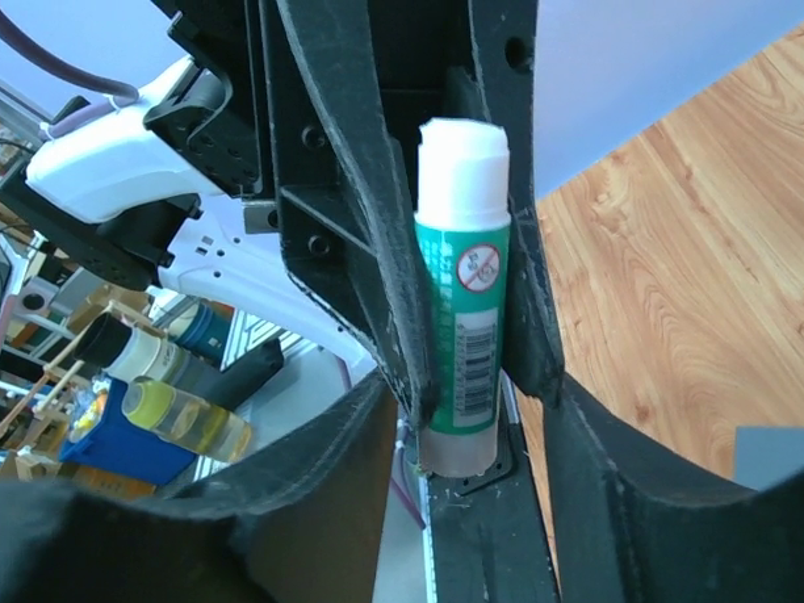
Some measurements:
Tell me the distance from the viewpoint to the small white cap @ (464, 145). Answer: Somewhere near 0.10 meters.
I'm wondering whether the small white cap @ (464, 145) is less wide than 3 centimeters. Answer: yes
